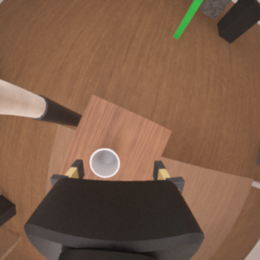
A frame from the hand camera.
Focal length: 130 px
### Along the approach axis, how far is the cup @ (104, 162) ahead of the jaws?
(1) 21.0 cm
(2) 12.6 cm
1

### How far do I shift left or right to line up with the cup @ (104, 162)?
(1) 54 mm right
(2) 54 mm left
2

